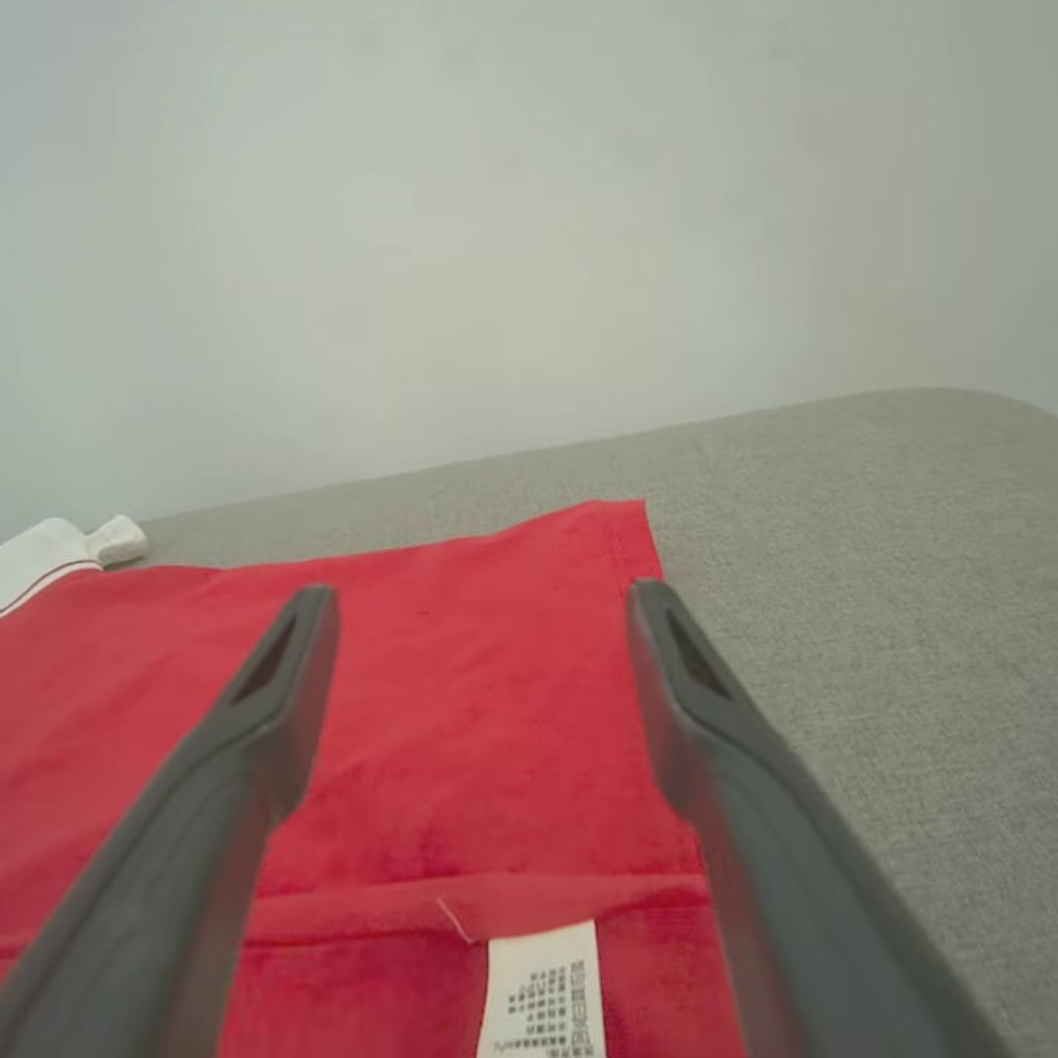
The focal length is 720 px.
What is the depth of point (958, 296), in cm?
58.8
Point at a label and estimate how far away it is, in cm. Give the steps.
Location: (541, 994)
Endpoints: (487, 988), (600, 988)
Apparent span = 600 − 487 = 113 px
Physical span ≈ 2.6 cm
Distance from the camera = focal length × physical span / apparent span = 720 × 2.6 / 113 = 16.6 cm
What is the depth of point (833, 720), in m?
0.229
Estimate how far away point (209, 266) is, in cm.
55.9
